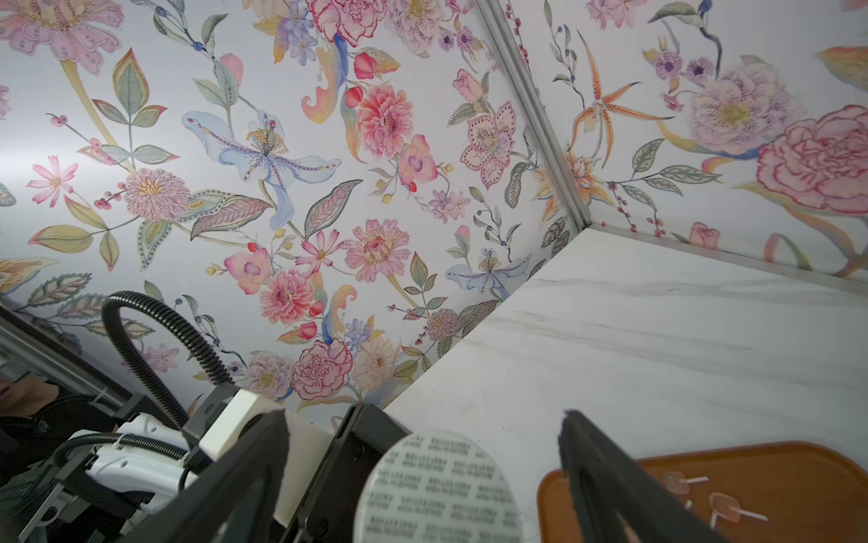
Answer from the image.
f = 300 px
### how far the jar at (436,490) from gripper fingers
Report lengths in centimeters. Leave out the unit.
1.5

